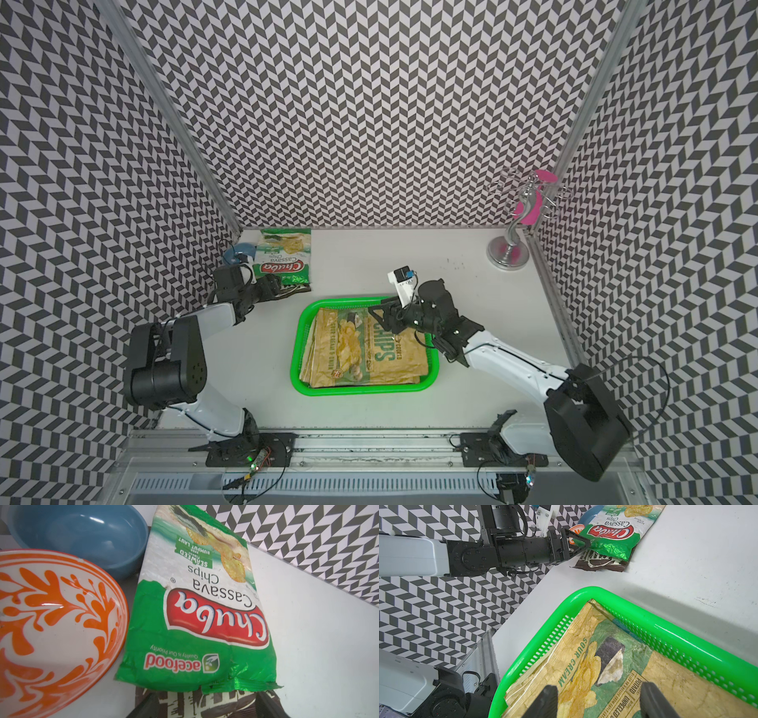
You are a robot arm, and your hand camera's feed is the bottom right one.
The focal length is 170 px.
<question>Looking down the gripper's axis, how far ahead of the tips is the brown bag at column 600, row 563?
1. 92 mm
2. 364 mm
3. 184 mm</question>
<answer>2.</answer>
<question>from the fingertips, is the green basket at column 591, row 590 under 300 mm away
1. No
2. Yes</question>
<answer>2.</answer>
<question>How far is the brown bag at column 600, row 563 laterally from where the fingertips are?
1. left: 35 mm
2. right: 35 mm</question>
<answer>2.</answer>
